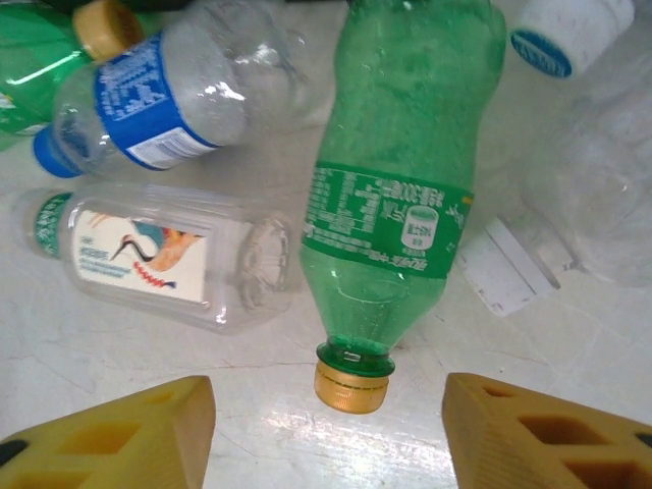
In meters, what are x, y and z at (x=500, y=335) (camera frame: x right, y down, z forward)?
(0.078, 0.039, 0.173)

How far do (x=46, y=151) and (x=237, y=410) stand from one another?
0.573 ft

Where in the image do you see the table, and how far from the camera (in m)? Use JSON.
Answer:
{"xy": [122, 357], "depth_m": 0.251}

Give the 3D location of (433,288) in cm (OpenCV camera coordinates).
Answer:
(3.8, 1.5, 13.7)

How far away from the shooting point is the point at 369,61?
0.136m

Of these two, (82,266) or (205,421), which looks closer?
(205,421)

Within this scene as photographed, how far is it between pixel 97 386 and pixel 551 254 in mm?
273

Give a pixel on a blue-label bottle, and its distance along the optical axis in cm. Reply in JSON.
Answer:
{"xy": [168, 97], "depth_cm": 16.2}

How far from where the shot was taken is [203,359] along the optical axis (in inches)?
9.04

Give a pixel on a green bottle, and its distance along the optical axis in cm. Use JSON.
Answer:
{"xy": [402, 153], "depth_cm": 13.0}

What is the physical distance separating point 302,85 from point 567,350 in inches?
6.17

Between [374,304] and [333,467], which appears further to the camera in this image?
[333,467]

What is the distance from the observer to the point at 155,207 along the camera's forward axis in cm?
16.3

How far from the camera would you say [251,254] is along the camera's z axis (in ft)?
0.526

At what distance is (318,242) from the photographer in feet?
0.459

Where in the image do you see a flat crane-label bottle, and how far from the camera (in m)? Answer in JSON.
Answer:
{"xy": [153, 260], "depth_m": 0.162}

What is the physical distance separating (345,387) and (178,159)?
0.129m

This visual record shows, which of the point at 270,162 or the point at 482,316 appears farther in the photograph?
the point at 270,162

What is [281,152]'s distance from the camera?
8.11 inches

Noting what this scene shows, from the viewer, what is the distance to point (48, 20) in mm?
204

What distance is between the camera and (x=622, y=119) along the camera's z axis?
154 mm
